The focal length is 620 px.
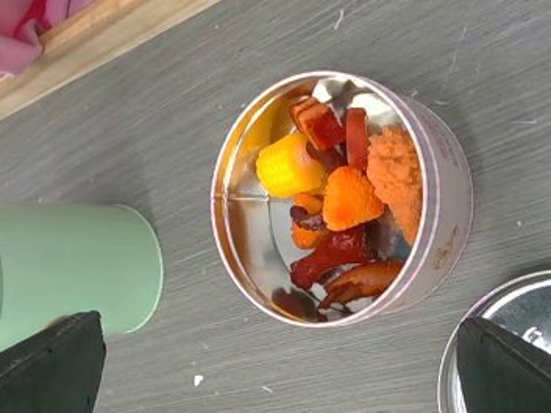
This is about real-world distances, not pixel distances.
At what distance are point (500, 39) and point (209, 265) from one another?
0.244 m

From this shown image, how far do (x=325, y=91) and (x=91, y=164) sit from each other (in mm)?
266

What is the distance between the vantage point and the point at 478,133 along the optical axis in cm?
33.8

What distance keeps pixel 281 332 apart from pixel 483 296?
0.462 ft

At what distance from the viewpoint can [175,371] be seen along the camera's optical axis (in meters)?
0.468

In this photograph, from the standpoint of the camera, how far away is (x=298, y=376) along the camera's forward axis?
15.82 inches

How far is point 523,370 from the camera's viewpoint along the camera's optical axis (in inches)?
4.18

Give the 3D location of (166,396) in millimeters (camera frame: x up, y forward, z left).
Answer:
(-150, 473, 86)

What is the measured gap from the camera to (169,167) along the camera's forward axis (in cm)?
47.7

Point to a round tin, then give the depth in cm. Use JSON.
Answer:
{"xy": [451, 194], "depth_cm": 30.9}

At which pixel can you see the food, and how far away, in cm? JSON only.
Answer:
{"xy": [334, 209], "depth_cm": 33.6}

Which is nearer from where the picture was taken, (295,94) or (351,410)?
(295,94)

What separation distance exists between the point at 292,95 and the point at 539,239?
15.5cm

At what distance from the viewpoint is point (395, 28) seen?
0.369 metres

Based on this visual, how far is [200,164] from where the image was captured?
45.7 cm

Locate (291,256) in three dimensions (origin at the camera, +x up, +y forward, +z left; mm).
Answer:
(-32, 391, -10)

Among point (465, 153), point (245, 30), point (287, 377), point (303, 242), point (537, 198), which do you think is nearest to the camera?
point (537, 198)

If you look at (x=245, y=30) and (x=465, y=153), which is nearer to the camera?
(x=465, y=153)

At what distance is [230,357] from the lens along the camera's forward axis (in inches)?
17.18
